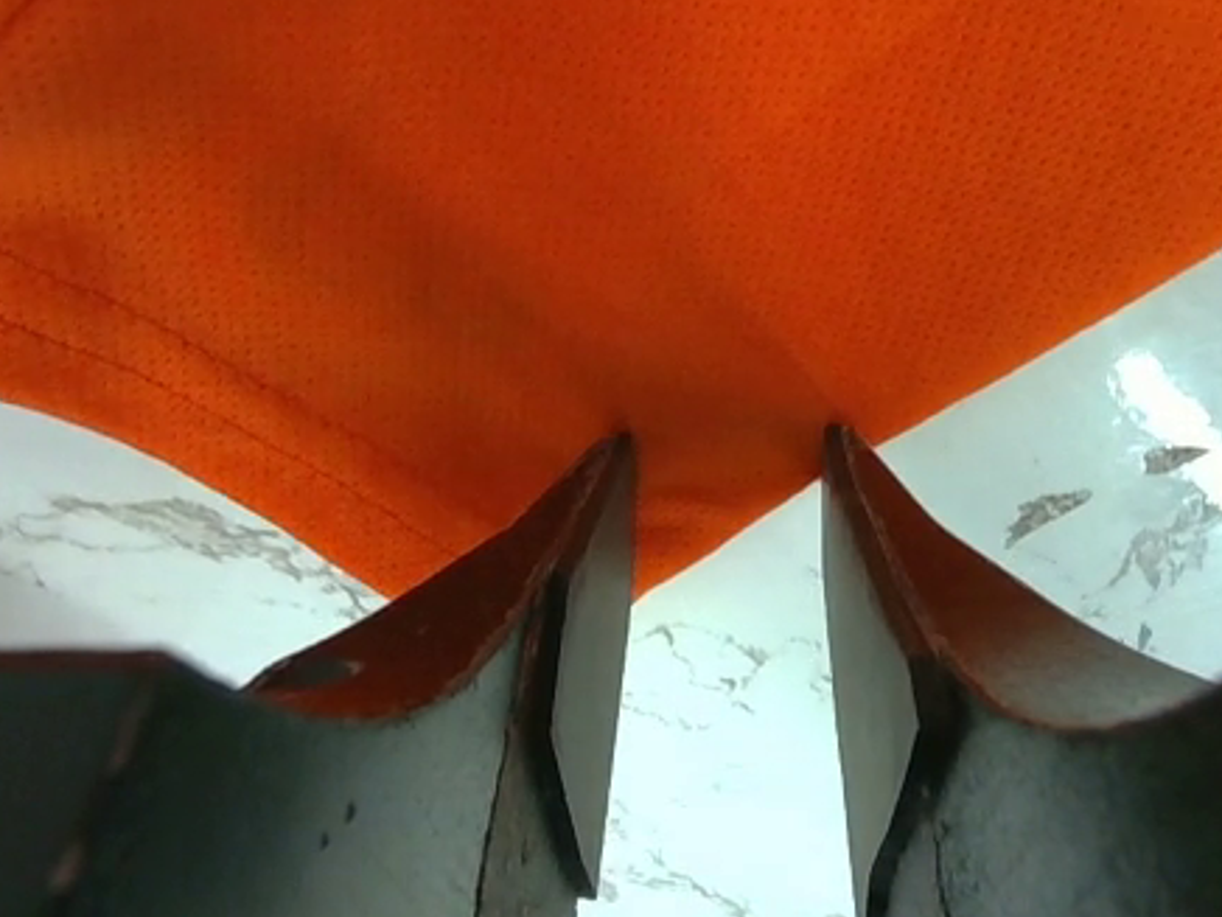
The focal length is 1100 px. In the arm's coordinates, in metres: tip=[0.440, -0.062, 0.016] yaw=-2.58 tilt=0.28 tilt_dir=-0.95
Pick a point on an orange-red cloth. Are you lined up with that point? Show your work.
Orange-red cloth: pixel (399, 68)
Where the gripper would land: (723, 454)
Gap right in the picture ≈ -0.035 m
Gap up in the picture ≈ 0.055 m
Picture right, in the arm's axes = (cos(yaw), sin(yaw)) = (cos(-2.58), sin(-2.58)) = (-0.846, -0.533)
Picture up, in the arm's axes = (-sin(yaw), cos(yaw)) = (0.533, -0.846)
Move = gap right · picture right + gap up · picture up = -0.035 · (-0.846, -0.533) + 0.055 · (0.533, -0.846) = (0.059, -0.028) m
Target = tip + move = (0.440, -0.062) + (0.059, -0.028) = (0.499, -0.090) m
Distance to move = √(0.059² + (-0.028)²) = 0.065 m
Lined up (within 0.02 m)? 0.065 ≥ 0.02, so no
